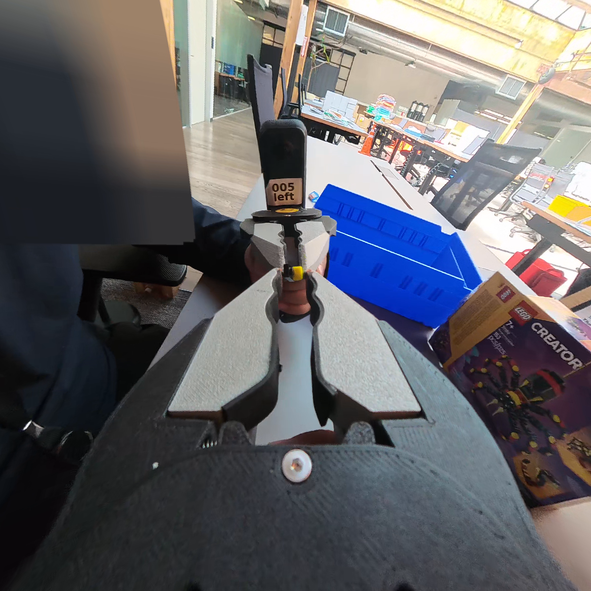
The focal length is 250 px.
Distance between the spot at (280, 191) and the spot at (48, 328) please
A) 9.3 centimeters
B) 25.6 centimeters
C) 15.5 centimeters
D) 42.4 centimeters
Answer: B) 25.6 centimeters
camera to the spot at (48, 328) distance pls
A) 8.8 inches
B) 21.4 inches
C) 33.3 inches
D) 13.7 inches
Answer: A) 8.8 inches
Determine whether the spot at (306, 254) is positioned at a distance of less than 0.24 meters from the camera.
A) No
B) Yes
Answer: B) Yes
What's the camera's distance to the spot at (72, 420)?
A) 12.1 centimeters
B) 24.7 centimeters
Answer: B) 24.7 centimeters
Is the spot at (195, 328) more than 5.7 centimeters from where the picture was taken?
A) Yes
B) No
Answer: A) Yes
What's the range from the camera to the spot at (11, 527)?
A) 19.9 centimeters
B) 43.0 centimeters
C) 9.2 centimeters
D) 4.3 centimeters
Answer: A) 19.9 centimeters
